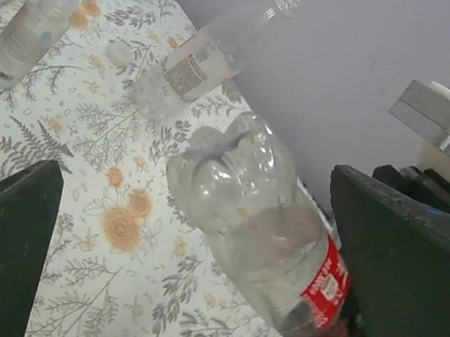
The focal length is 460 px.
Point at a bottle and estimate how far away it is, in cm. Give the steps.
Position in the image: (225, 44)
Opposite edges: (202, 28), (233, 75)
Apparent span = sqrt((233 - 202)**2 + (75 - 28)**2) = 56 px
Actual span ~ 6.2 cm
Distance = focal length * actual span / apparent span = 460 * 6.2 / 56 = 50.9 cm
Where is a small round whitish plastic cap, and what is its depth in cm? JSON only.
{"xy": [58, 2], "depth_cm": 37.0}
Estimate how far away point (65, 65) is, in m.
0.51
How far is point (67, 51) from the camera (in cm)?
51.9
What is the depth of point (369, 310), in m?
0.12
